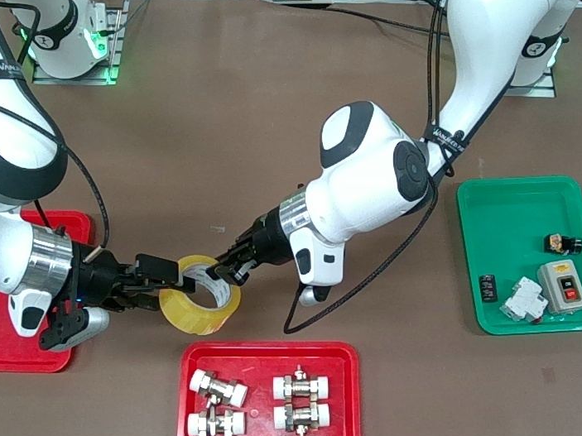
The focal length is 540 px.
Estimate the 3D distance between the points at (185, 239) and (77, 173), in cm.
29.4
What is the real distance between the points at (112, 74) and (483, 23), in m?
0.934
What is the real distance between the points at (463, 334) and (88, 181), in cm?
85.7
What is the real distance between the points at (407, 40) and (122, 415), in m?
1.067
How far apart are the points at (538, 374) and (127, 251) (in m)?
0.862
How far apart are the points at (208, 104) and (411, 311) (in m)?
0.655
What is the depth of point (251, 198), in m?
1.173
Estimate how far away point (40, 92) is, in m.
1.262
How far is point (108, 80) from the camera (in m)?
1.268
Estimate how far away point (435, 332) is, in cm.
107.5
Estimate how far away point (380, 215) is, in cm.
61.7
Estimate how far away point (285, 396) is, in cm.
99.8
